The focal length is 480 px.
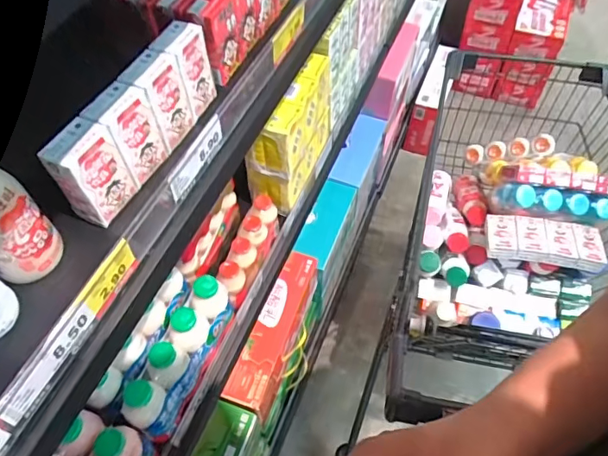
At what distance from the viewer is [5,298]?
1.221 feet

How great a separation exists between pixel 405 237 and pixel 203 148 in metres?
1.251

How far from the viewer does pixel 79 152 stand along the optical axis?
37.8 centimetres

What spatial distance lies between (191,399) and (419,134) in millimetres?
1357

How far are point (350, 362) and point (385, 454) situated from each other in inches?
45.99

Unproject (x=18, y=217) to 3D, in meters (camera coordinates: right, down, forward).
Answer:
(-0.214, -0.008, 0.360)

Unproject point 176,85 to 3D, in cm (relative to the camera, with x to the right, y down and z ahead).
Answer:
(-12.2, -13.6, 45.9)

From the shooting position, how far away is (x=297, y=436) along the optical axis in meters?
1.303

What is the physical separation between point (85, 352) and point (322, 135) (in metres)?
0.604

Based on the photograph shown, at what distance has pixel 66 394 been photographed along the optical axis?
382mm

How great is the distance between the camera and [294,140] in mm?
732

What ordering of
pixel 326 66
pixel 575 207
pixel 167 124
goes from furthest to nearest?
pixel 575 207, pixel 326 66, pixel 167 124

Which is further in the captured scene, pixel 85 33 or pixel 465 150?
pixel 465 150

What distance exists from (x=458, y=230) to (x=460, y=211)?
61 mm

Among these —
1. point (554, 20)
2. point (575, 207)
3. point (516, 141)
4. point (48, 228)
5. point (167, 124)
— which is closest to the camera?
point (48, 228)

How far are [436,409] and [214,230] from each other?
44.4 cm

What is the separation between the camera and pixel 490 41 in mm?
1734

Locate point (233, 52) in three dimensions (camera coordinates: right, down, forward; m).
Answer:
(-0.079, -0.197, 0.537)

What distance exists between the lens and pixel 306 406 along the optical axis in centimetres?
135.9

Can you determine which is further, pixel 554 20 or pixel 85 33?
pixel 554 20

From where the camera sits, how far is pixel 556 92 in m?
1.019

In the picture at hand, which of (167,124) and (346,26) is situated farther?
(346,26)

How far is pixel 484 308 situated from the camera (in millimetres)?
967
